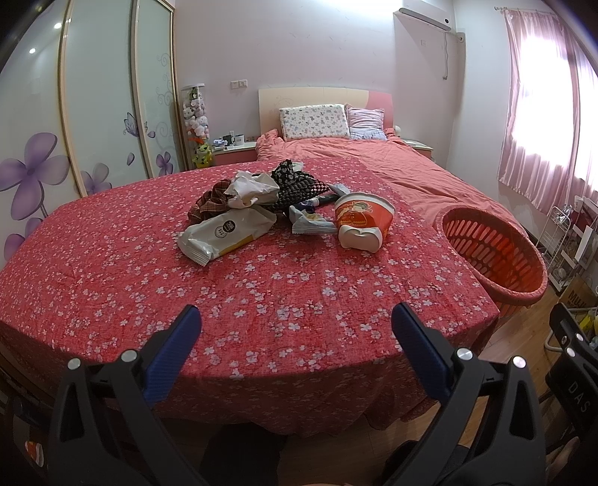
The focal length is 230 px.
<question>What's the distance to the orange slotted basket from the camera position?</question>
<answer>Roughly 15.7 in from the viewpoint.</answer>
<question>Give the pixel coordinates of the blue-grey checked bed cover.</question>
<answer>The camera can't see the blue-grey checked bed cover from here.</answer>
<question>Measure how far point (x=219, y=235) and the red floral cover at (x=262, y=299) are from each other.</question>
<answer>Approximately 4.5 in.</answer>
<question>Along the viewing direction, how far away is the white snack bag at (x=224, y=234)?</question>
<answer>Approximately 11.4 in.</answer>
